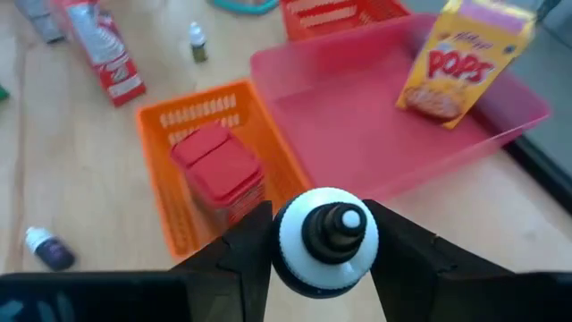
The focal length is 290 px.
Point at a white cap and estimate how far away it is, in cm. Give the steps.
Location: (295, 241)
Edges: (328, 188), (328, 289)
Size in the image = 289 − 188 = 101 px
True size ≈ 2.7 cm
Depth = focal length × true size ÷ size in the image = 290 × 2.7 ÷ 101 = 7.8 cm
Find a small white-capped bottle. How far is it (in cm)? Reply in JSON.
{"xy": [326, 237], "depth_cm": 7.0}
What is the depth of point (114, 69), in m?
0.299
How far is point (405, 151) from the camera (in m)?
0.326
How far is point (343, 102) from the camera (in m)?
0.358
